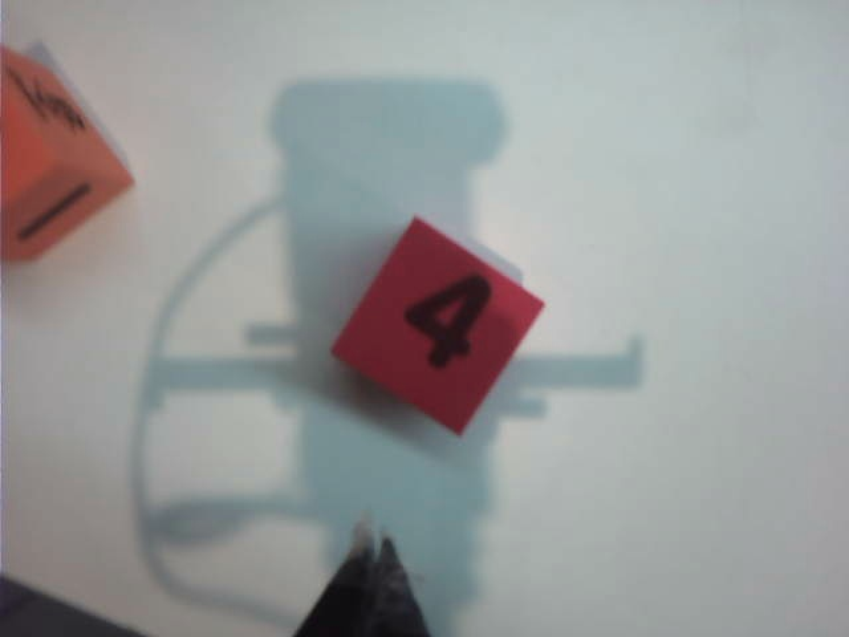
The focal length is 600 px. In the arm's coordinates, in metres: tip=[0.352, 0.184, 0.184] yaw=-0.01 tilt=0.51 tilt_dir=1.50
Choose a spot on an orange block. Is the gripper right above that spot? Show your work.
Orange block: at (63, 171)
Where the gripper would land: (402, 392)
Error right in the picture ≈ -0.107 m
Error up in the picture ≈ 0.077 m
Picture right, in the arm's axes = (cos(yaw), sin(yaw)) = (cos(-0.01), sin(-0.01)) = (1.000, -0.010)
Picture up, in the arm's axes = (-sin(yaw), cos(yaw)) = (0.010, 1.000)
Move = error right * picture right + error up * picture up = -0.107 * (1.000, -0.010) + 0.077 * (0.010, 1.000) = (-0.106, 0.078) m
New position = tip + move = (0.352, 0.184) + (-0.106, 0.078) = (0.246, 0.262) m
Length of the move = sqrt((-0.106)^2 + 0.078^2) = 0.132 m
Lined up (within 0.02 m)? 0.132 >= 0.02, so no
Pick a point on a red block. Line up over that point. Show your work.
Red block: at (441, 321)
Where the gripper would land: (402, 392)
Error right in the picture ≈ 0.013 m
Error up in the picture ≈ 0.032 m
Picture right, in the arm's axes = (cos(yaw), sin(yaw)) = (cos(-0.01), sin(-0.01)) = (1.000, -0.010)
Picture up, in the arm's axes = (-sin(yaw), cos(yaw)) = (0.010, 1.000)
Move = error right * picture right + error up * picture up = 0.013 * (1.000, -0.010) + 0.032 * (0.010, 1.000) = (0.013, 0.032) m
New position = tip + move = (0.352, 0.184) + (0.013, 0.032) = (0.365, 0.216) m
Length of the move = sqrt(0.013^2 + 0.032^2) = 0.035 m
Lined up to begin with (within 0.02 m)? 0.035 >= 0.02, so no
